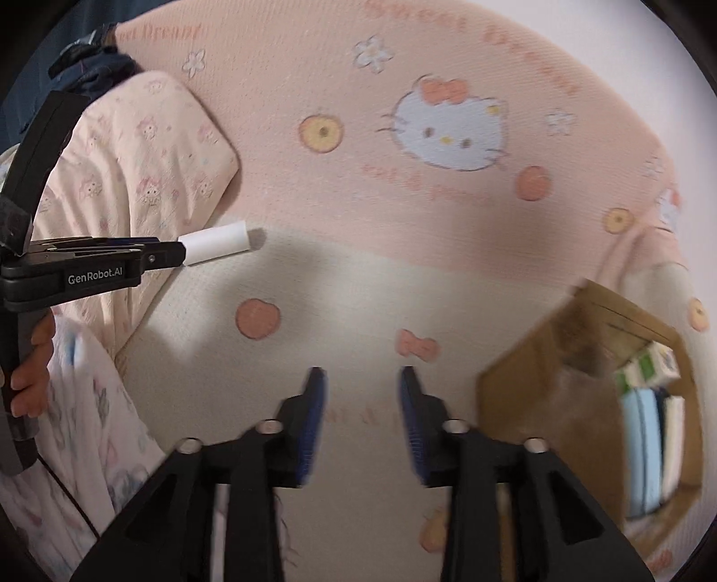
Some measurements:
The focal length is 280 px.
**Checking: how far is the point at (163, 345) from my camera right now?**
~277 mm

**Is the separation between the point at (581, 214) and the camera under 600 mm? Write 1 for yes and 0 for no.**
1

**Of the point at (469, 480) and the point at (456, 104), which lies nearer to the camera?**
the point at (469, 480)

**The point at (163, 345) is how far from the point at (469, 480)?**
~355 mm

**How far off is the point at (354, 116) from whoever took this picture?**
~347 mm

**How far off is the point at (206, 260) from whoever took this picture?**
~361 mm

